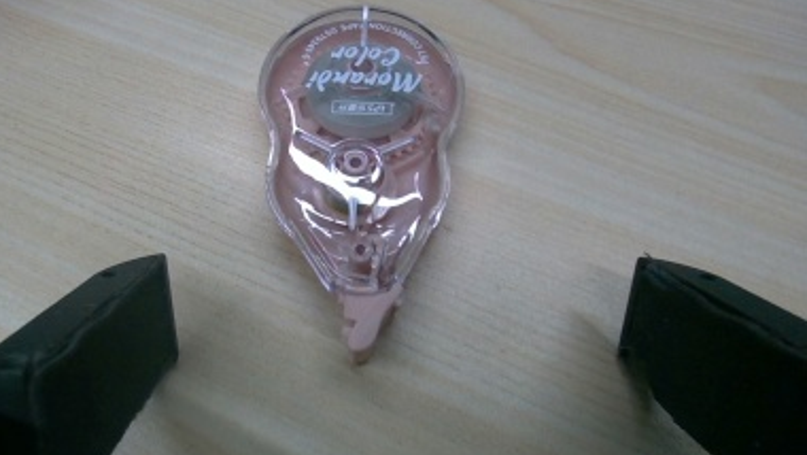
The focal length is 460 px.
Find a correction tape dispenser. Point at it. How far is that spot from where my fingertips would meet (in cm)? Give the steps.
Where the fingertips would meet: at (392, 266), depth ≈ 11.2 cm
Correction tape dispenser: at (362, 79), depth ≈ 11.3 cm
Forward = object depth - fingertip depth = 11.3 - 11.2 = 0.1 cm
Right of the fingertips ≈ -0.7 cm
Down from the fingertips ≈ -4.6 cm
Distance = √(forward² + right² + down²) = √(0.1² + (-0.7)² + (-4.6)²) = 4.7 cm
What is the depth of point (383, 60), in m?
0.115
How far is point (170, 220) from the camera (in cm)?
11.4
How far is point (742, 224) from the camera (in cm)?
11.3
